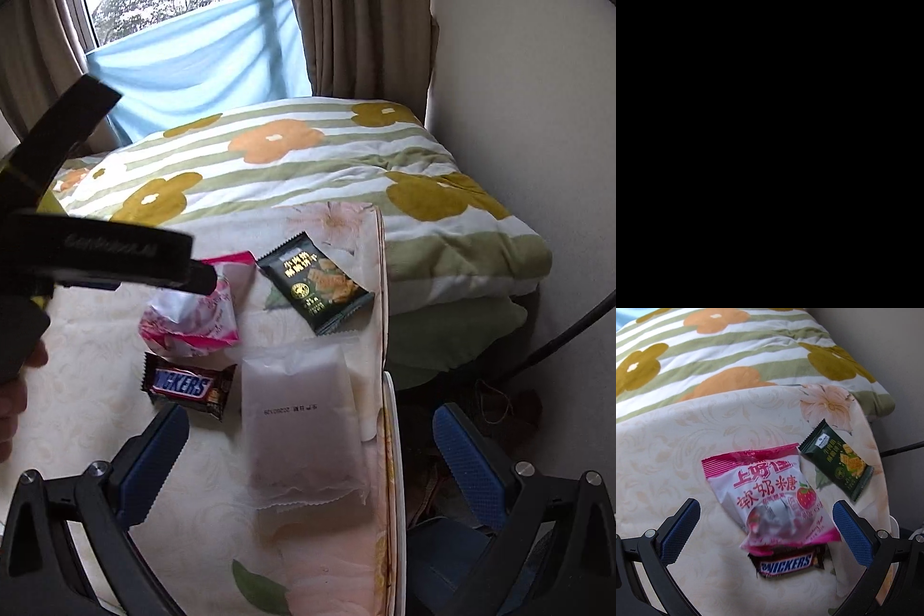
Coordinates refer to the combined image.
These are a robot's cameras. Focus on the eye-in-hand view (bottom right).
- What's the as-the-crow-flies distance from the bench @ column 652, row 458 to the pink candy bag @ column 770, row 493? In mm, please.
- About 135mm.
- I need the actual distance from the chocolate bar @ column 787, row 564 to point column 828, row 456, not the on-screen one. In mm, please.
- About 122mm.
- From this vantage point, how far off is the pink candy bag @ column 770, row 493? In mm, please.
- About 128mm.
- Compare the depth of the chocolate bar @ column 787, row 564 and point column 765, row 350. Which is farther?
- Point column 765, row 350.
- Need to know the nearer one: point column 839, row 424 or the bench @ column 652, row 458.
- The bench @ column 652, row 458.
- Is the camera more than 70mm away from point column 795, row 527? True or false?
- True.
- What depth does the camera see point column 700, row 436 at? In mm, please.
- About 156mm.
